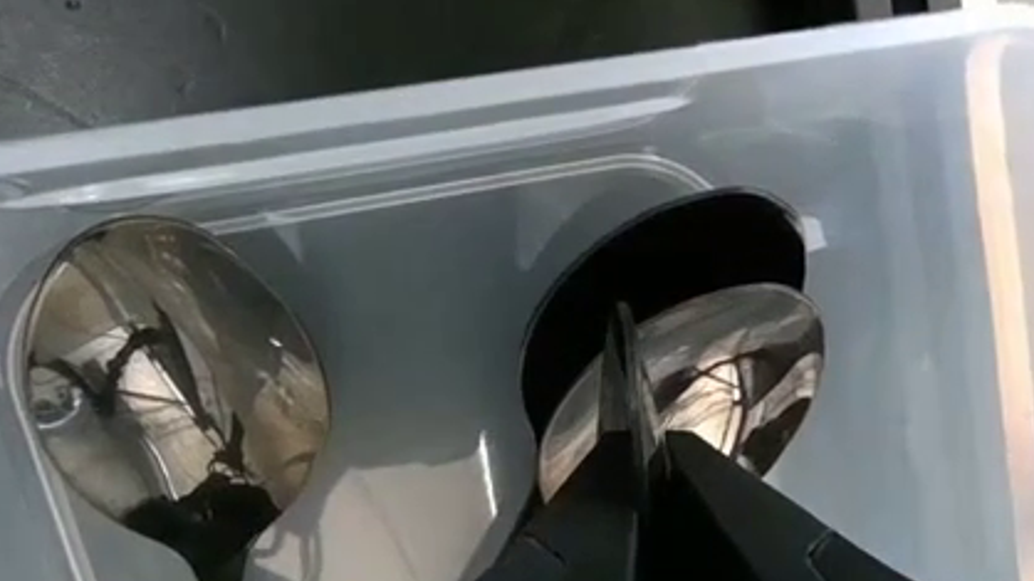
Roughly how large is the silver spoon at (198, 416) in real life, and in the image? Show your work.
Physical span ≈ 4.8 cm
Opposite edges: (51, 269), (287, 505)
Span in pixels = √((287 - 51)² + (505 - 269)²) = 334 px
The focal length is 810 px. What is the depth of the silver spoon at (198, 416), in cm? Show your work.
Depth = focal length × physical span / span in pixels = 810 × 4.8 / 334 = 11.6 cm
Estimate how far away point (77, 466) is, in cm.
11.6
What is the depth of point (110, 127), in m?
0.13
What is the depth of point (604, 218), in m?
0.15
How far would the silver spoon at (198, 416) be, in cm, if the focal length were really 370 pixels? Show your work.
Depth = focal length × physical span / span in pixels = 370 × 4.8 / 334 = 5.3 cm
